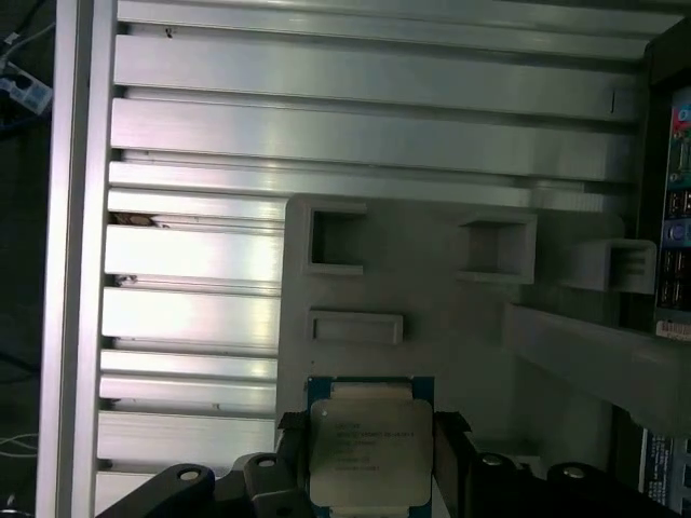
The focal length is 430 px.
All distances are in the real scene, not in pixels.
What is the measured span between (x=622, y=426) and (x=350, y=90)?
274 mm

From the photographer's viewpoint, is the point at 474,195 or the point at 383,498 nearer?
the point at 383,498

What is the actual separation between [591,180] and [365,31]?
17.4 centimetres

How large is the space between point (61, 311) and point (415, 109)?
0.26 metres

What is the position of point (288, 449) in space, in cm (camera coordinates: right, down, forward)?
(-1.6, 5.2, 11.9)

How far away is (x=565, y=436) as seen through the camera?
273 mm

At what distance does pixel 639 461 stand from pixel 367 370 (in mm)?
179

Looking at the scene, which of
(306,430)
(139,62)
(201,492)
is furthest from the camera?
(139,62)

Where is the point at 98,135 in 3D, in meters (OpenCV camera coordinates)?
(-0.154, -0.080, 0.264)

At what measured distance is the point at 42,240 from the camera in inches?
40.77

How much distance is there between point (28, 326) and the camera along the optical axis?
3.422 feet

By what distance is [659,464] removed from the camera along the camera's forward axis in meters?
0.26

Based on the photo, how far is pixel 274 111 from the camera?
0.874 feet

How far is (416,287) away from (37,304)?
1.12m

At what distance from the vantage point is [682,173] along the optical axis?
0.806ft

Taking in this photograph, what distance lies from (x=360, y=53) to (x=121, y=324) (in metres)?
0.23

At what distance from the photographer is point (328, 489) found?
0.466 ft

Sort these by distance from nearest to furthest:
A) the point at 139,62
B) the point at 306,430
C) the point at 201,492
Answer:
the point at 201,492 → the point at 306,430 → the point at 139,62

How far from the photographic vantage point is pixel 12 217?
1.03 metres

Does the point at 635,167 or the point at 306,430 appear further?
the point at 635,167

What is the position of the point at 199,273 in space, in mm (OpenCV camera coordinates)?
(-92, 6, 269)

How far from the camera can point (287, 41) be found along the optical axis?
0.873 feet
